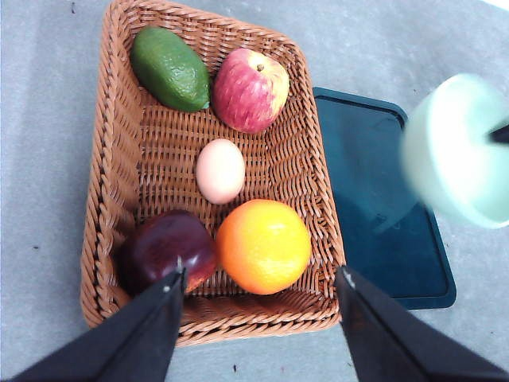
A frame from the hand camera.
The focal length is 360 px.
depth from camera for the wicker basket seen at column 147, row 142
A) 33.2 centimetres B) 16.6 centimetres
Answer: A)
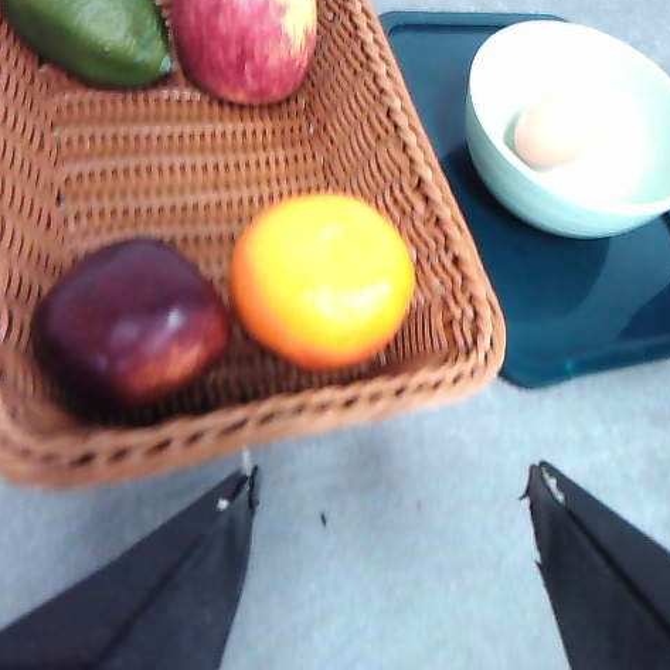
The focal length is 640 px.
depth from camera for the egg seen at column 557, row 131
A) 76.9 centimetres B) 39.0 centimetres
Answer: B)
